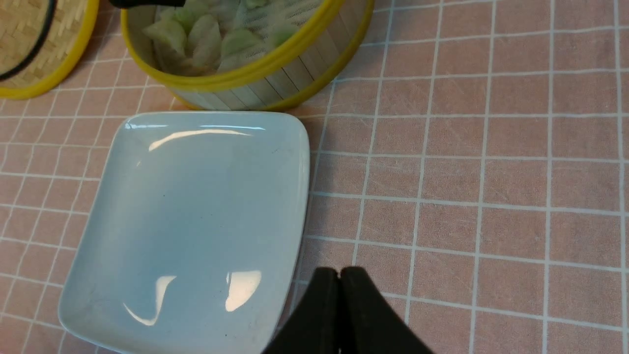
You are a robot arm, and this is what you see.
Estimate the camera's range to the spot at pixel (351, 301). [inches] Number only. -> 3.7
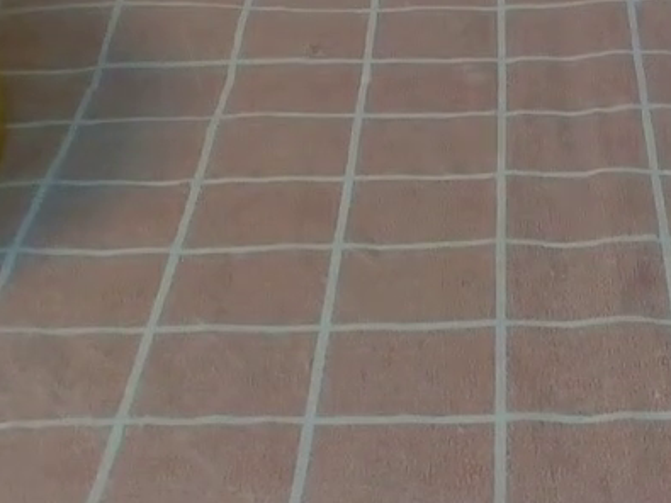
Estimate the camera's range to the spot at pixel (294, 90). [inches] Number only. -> 21.0
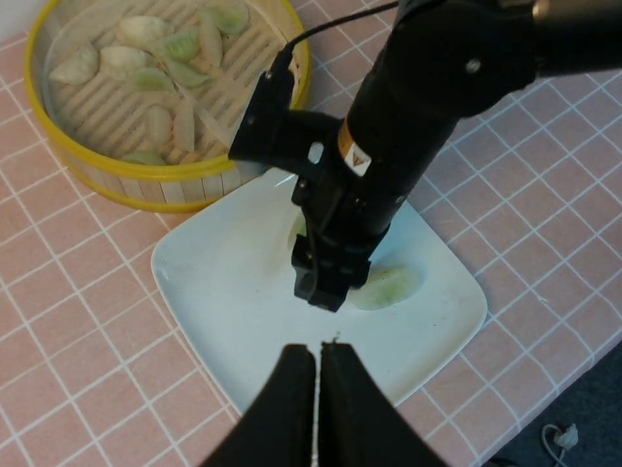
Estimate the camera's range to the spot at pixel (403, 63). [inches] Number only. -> 11.8
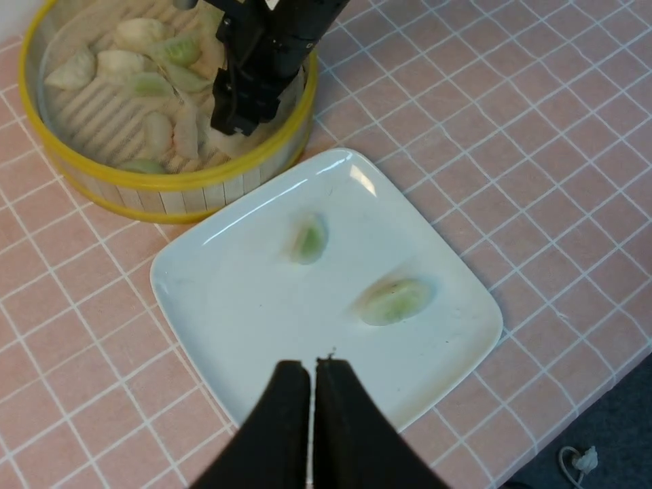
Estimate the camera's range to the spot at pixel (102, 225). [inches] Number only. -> 21.0
